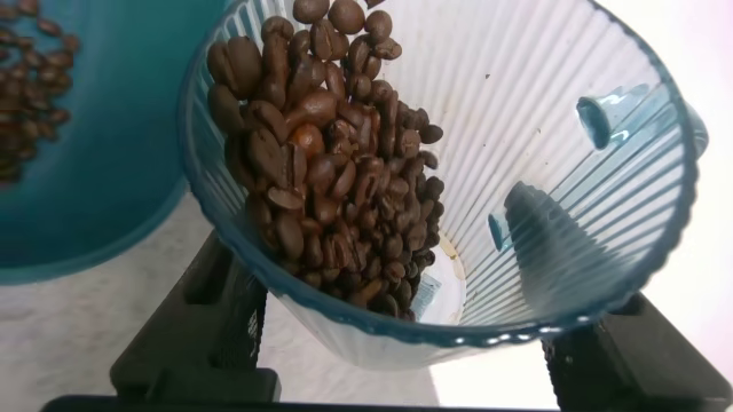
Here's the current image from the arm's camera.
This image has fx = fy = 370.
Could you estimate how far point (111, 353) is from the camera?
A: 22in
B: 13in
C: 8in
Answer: C
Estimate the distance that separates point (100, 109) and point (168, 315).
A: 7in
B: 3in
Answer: A
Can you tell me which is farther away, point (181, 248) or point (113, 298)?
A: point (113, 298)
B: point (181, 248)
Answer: B
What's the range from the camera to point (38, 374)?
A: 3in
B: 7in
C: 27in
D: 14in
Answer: B
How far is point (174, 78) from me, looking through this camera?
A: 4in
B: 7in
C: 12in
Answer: B
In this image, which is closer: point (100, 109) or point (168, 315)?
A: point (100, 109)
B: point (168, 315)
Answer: B
